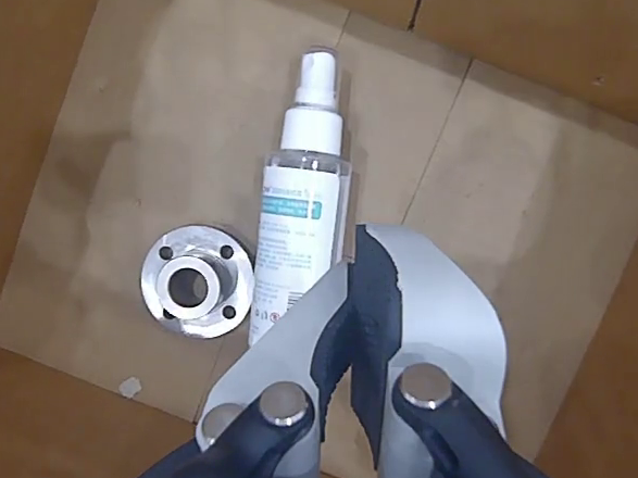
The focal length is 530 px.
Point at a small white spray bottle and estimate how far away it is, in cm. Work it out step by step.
Position in the image: (305, 176)
Opposite edges: (262, 194), (347, 202)
Size in the image = √((347 − 262)² + (202 − 194)²) = 85 px
Physical size ≈ 3.6 cm
Distance = focal length × physical size / size in the image = 530 × 3.6 / 85 = 22.4 cm
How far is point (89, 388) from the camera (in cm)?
26.4
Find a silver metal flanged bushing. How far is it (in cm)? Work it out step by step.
Position in the image: (194, 279)
Opposite edges: (191, 335), (203, 225)
Size in the image = √((203 − 191)² + (335 − 225)²) = 111 px
Physical size ≈ 5.4 cm
Distance = focal length × physical size / size in the image = 530 × 5.4 / 111 = 25.8 cm
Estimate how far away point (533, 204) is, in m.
0.256
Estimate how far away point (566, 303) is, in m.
0.262
